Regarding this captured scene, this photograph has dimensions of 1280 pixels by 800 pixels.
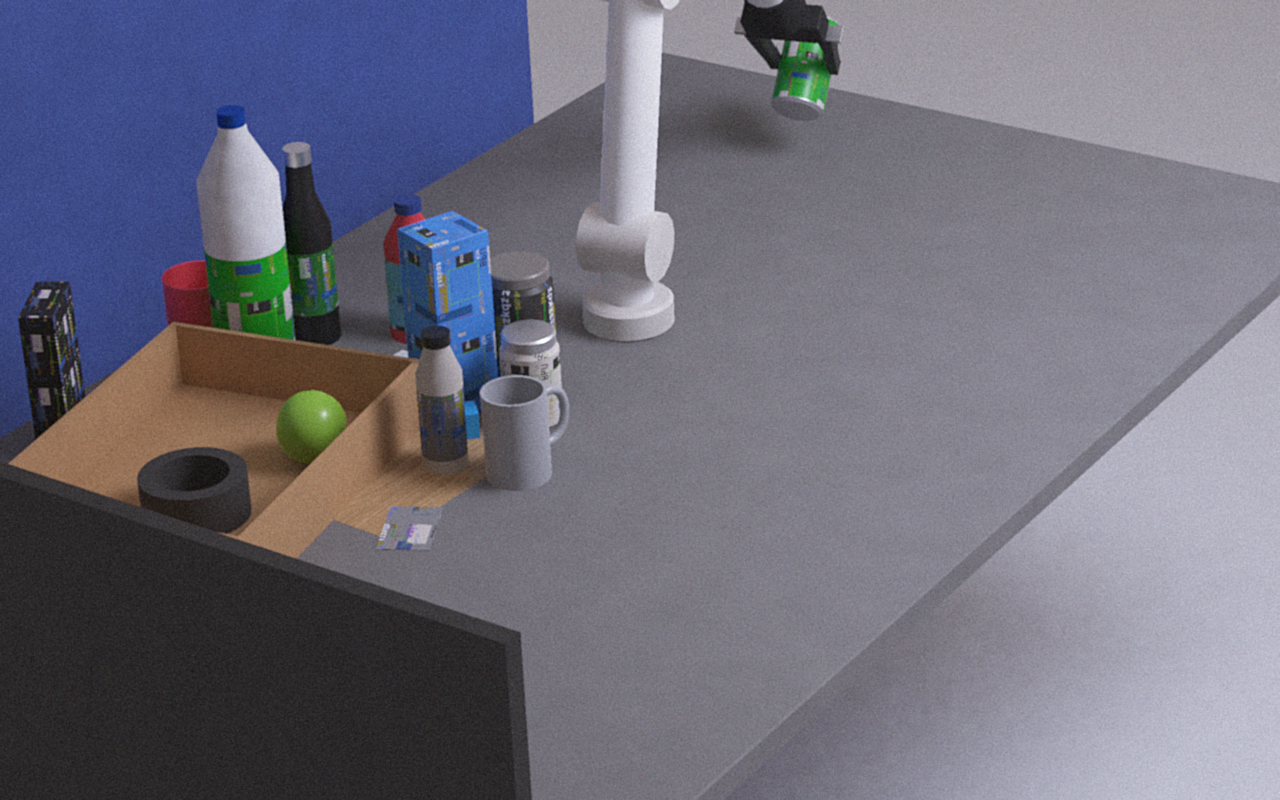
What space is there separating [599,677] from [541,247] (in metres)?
0.953

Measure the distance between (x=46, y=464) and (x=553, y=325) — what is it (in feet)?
1.833

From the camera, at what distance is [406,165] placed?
14.453 ft

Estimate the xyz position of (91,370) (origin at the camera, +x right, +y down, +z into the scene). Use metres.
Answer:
(-0.660, -0.035, 3.969)

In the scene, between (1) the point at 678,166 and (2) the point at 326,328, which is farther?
(1) the point at 678,166

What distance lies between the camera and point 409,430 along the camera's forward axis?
348.1 centimetres

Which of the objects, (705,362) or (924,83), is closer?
(705,362)

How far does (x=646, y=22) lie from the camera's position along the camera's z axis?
11.692ft

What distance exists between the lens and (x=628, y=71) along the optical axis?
3577 millimetres

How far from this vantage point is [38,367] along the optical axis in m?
3.432

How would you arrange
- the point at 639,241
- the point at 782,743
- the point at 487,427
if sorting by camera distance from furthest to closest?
the point at 639,241
the point at 487,427
the point at 782,743

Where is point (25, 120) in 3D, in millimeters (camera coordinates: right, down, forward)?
(-702, -320, 3773)

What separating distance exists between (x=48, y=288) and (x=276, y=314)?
0.254 metres

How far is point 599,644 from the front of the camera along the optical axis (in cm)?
310.8

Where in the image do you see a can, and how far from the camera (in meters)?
(801, 81), 4.035 meters

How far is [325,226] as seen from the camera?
3.636 meters

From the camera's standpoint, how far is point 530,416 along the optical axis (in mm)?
3343

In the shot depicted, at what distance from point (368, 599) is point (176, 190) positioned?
151.3cm
